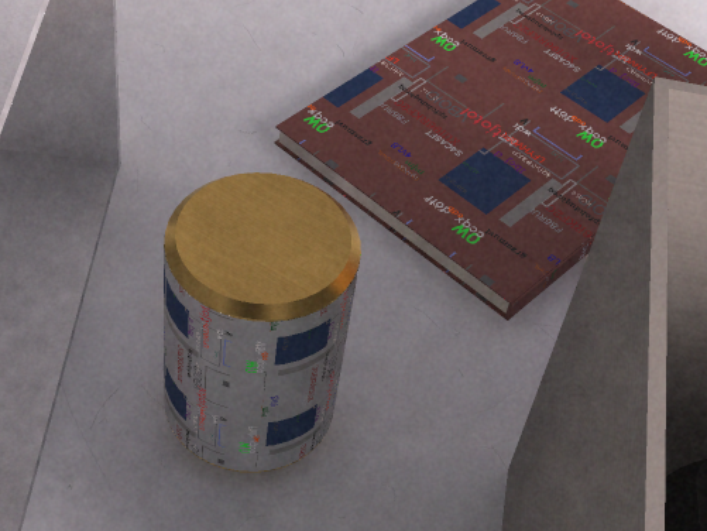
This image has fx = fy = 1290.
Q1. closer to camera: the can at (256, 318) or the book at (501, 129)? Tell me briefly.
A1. The can.

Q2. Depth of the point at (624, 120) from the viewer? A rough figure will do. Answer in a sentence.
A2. The point at (624, 120) sits about 694 mm away.

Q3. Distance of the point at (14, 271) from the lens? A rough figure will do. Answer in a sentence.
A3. Its depth is about 589 mm.

